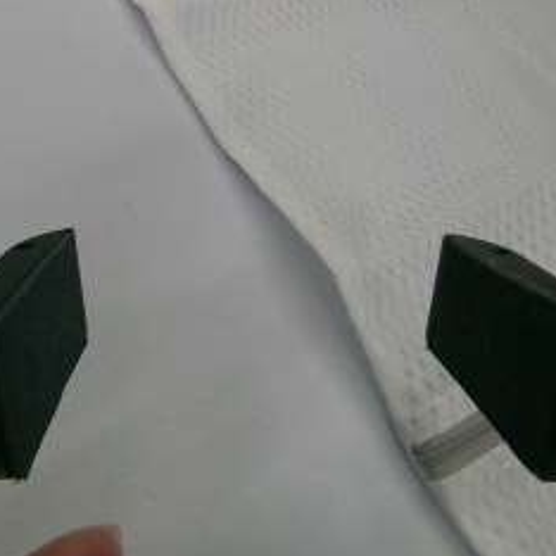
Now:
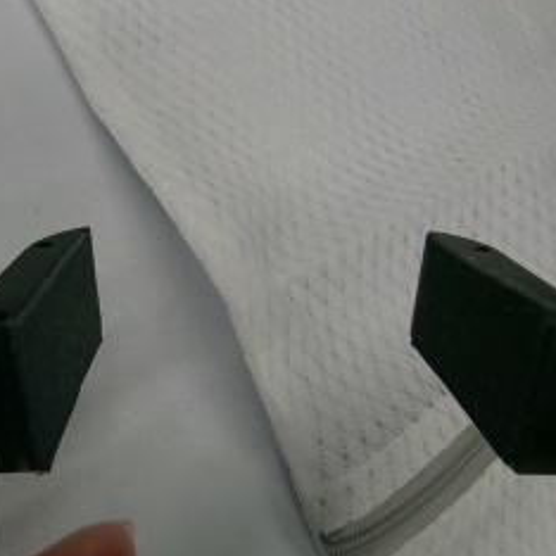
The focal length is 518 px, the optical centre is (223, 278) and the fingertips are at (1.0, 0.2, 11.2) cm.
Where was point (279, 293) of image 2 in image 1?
[371, 272]
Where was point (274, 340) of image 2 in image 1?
[369, 303]
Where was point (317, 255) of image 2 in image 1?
[395, 248]
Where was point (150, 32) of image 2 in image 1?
[258, 95]
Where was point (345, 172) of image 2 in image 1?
[412, 192]
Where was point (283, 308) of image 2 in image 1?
[375, 282]
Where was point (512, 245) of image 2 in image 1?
[553, 245]
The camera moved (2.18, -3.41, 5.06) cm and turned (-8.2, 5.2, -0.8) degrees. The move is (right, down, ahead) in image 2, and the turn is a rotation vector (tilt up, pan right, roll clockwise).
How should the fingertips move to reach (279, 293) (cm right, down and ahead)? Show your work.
In image 1: (371, 272)
Lens distortion: small
Corrected for the turn = (371, 272) rotated by (8.2, -5.2, 0.8) degrees = (323, 200)
Disparity in y = 200 - 293 = -93 px
Pixels from centre = 200 - 278 = -78 px
Depth = (focal length · move down - pixels from centre · move ahead) / disparity = (518 · (-3.41) - (-78) · 5.06) / (-93) = (-1766.38 - (-394.68)) / (-93) = -1371.7 / (-93) = 14.7 cm
Right of the camera = (x - centre x) · depth / focal length = (279 - 223) · 14.7 / 518 = 1.6 cm
Down from the camera = (y - centre y) · depth / focal length = (293 - 278) · 14.7 / 518 = 0.4 cm
From the fingertips = (right, down, depth) - fingertips = (1.6, 0.4, 14.7) - (1.0, 0.2, 11.2) = (0.6, 0.2, 3.5) cm
Between the fingers? no
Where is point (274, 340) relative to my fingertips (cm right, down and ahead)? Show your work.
In image 1: (369, 303)
Lens distortion: small
Corrected for the turn = (369, 303) rotated by (8.2, -5.2, 0.8) degrees = (320, 231)
Disparity in y = 231 - 340 = -109 px
Pixels from centre = 231 - 278 = -47 px
Depth = (focal length · move down - pixels from centre · move ahead) / disparity = (518 · (-3.41) - (-47) · 5.06) / (-109) = (-1766.38 - (-237.82)) / (-109) = -1528.56 / (-109) = 14.0 cm
Right of the camera = (x - centre x) · depth / focal length = (274 - 223) · 14.0 / 518 = 1.4 cm
Down from the camera = (y - centre y) · depth / focal length = (340 - 278) · 14.0 / 518 = 1.7 cm
From the fingertips = (right, down, depth) - fingertips = (1.4, 1.7, 14.0) - (1.0, 0.2, 11.2) = (0.4, 1.5, 2.8) cm
Between the fingers? no
